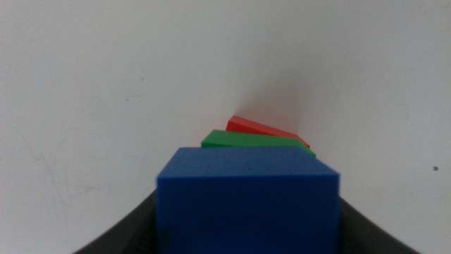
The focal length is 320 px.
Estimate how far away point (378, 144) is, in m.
0.226
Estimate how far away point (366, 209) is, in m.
0.228
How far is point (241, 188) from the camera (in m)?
0.092
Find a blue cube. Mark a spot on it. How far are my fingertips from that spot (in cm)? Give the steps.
Where the fingertips would meet: at (240, 214), depth ≈ 11.9 cm
Blue cube: at (248, 198), depth ≈ 9.2 cm
Ahead = object depth - fingertip depth = 9.2 - 11.9 = -2.7 cm
Right of the fingertips ≈ 0.1 cm
Down from the fingertips ≈ -1.2 cm
Distance = √(ahead² + right² + down²) = √((-2.7)² + 0.1² + (-1.2)²) = 3.0 cm
